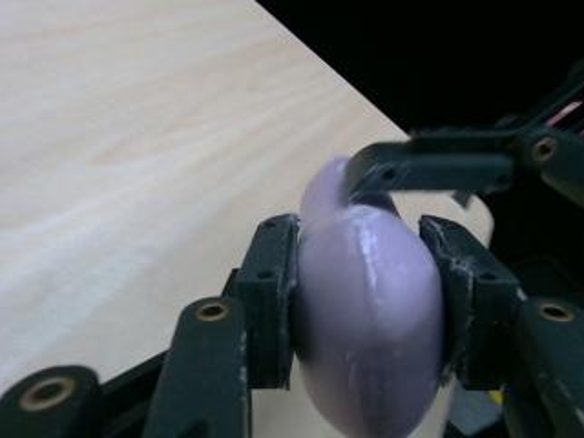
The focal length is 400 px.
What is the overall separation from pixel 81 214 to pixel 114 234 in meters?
0.019

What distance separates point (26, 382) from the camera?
5.9 centimetres

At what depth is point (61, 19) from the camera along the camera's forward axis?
28.7 centimetres

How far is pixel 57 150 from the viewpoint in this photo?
0.738ft

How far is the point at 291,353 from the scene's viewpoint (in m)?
0.081

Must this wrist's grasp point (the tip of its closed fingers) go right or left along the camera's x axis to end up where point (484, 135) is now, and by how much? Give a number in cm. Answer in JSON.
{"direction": "right", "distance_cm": 3.0}

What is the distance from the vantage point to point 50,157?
0.724 ft

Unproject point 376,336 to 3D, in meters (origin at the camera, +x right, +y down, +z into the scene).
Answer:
(0.015, 0.021, 0.068)

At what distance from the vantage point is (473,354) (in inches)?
2.88

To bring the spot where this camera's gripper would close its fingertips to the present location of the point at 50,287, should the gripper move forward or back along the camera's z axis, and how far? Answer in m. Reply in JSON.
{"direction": "forward", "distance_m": 0.073}

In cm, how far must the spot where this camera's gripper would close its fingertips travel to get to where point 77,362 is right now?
13.5

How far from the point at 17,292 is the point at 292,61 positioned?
0.321 metres

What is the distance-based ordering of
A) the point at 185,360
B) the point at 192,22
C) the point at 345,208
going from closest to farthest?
the point at 185,360 < the point at 345,208 < the point at 192,22

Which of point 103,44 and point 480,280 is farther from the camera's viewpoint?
point 103,44

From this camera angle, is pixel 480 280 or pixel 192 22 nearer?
pixel 480 280

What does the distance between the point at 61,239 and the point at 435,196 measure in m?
0.310

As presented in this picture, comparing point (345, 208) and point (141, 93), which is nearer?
point (345, 208)

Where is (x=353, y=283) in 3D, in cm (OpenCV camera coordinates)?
(1.1, 1.2, 7.2)

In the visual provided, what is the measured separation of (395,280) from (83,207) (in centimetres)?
19.0

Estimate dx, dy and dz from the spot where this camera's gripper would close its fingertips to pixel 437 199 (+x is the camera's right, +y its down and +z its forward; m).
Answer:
(0.122, -0.025, 0.264)

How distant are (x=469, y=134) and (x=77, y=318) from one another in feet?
0.575

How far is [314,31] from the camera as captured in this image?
1.899ft

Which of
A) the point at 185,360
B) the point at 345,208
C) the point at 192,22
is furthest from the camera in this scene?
the point at 192,22

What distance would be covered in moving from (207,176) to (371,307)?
0.212 meters

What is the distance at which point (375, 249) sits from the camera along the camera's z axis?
7.4 cm

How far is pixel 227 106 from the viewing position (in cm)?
31.5

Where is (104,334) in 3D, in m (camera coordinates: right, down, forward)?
(-0.083, 0.052, 0.182)
